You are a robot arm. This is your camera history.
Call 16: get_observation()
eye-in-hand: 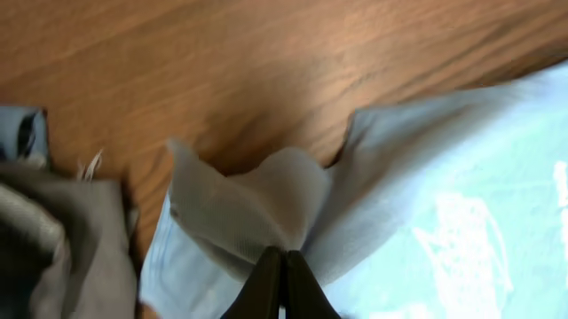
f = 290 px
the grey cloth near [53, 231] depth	166 mm
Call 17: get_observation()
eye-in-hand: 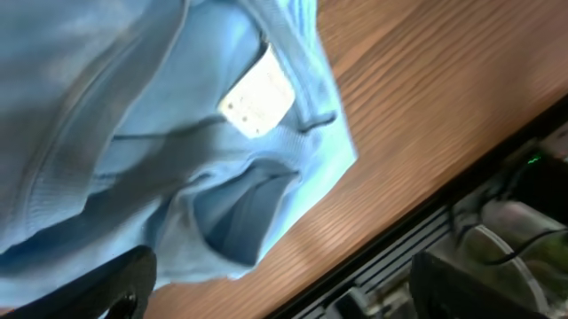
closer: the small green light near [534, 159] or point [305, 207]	point [305, 207]
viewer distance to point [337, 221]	281 mm
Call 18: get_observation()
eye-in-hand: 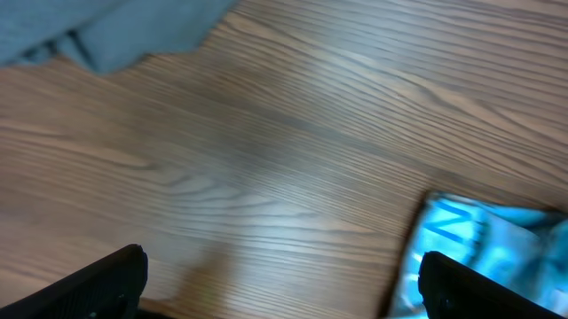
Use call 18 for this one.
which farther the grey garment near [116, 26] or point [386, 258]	point [386, 258]
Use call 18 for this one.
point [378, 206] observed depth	309 mm
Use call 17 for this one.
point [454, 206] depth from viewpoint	308 mm
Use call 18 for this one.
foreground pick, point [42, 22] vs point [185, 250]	point [42, 22]
